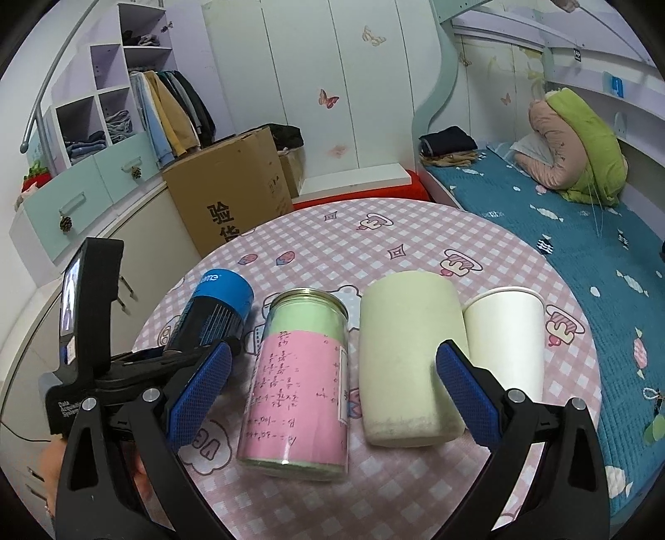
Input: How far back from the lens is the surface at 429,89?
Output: 1.194 metres
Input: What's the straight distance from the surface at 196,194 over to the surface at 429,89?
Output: 1.426 metres
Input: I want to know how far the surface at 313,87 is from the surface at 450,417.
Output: 1.627 metres
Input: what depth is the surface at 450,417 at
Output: 0.103 metres
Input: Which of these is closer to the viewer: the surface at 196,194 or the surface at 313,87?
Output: the surface at 196,194
